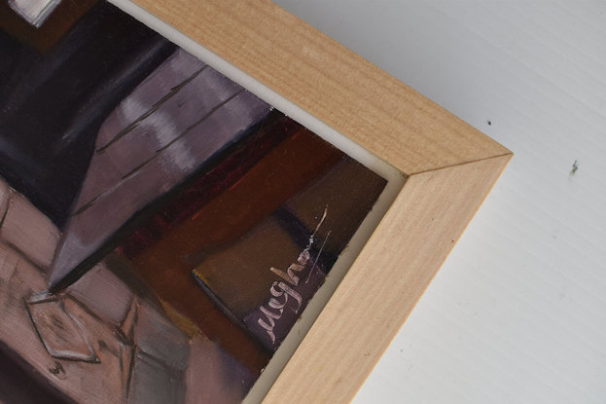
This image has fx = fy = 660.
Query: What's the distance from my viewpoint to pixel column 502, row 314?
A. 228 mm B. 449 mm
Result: A
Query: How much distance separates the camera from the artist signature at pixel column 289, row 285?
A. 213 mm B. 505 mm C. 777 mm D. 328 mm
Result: A
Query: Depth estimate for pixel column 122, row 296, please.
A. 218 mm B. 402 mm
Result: A
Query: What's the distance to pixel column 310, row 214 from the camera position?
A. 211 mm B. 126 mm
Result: A
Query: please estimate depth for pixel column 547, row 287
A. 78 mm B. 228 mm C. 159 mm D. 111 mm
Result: B
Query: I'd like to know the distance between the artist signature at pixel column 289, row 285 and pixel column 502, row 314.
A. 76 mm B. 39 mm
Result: A
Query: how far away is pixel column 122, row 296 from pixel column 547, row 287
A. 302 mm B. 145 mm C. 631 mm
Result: B
